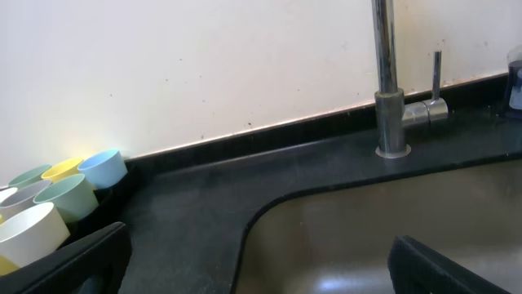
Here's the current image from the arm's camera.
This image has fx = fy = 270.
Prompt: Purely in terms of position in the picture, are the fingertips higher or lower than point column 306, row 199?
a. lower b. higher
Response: a

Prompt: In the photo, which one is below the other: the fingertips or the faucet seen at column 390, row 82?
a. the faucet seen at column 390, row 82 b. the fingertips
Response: b

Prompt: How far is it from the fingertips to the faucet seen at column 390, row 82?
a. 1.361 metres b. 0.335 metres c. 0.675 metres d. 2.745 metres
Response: b

